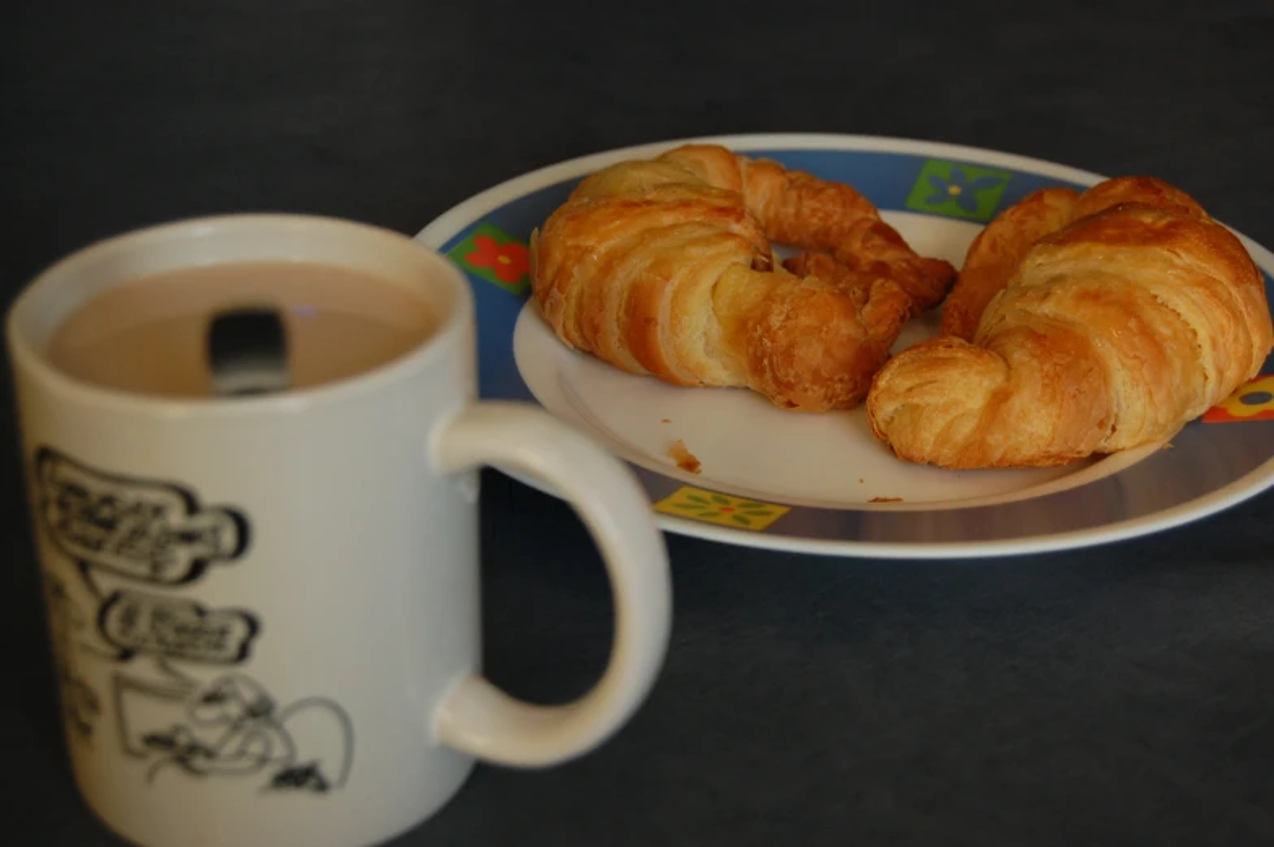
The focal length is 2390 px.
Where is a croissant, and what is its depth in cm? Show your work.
Pixel: (727, 278)
Endpoints: (532, 246), (931, 304)
Apparent size = sqrt((931 - 532)^2 + (304 - 246)^2) = 403 px
Physical size ≈ 10.5 cm
Distance = focal length * physical size / apparent size = 2390 * 10.5 / 403 = 62.3 cm
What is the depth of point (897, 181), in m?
0.723
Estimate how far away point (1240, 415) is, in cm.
58.2
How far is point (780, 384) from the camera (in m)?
0.601
